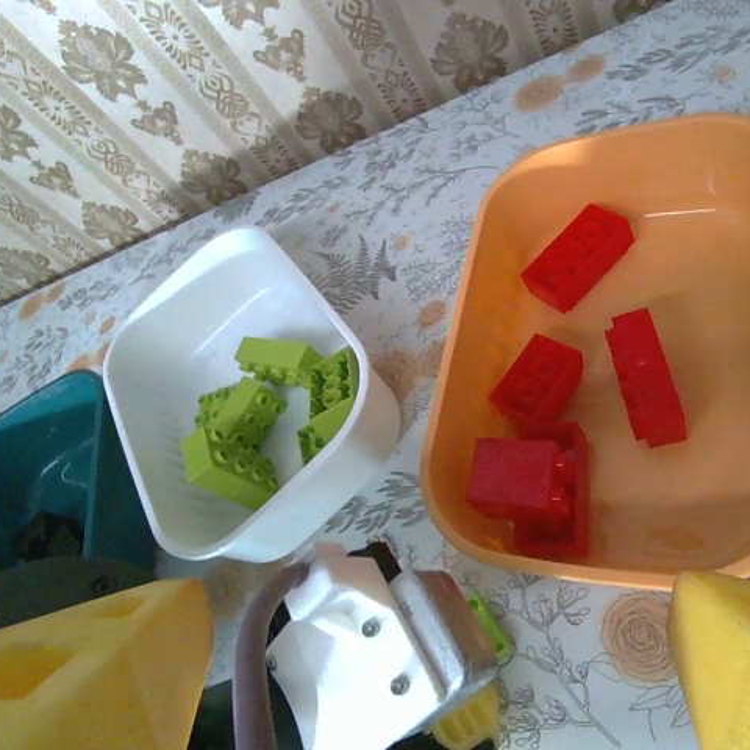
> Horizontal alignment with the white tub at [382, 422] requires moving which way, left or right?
Hmm, left.
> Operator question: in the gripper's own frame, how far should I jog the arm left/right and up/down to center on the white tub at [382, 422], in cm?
It's 2.9 centimeters left and 10.3 centimeters down in the gripper's frame.
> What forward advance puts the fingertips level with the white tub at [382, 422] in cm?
24.0 centimeters in the pointing direction.
